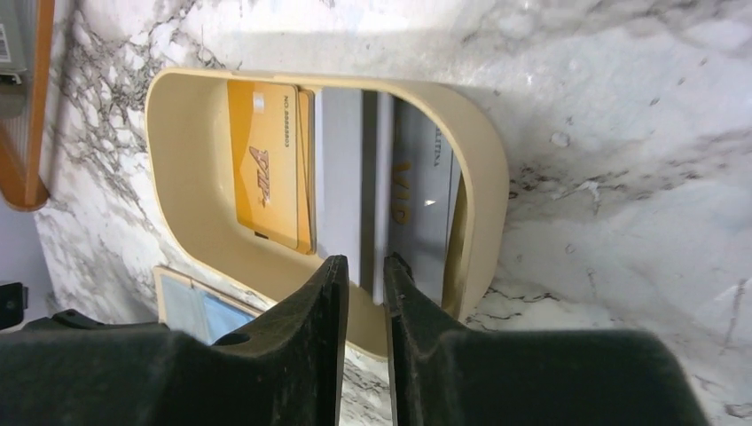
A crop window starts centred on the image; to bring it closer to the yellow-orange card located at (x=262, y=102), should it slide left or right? left
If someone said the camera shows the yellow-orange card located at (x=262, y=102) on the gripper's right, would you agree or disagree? disagree
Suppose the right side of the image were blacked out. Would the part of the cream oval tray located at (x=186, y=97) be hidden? no
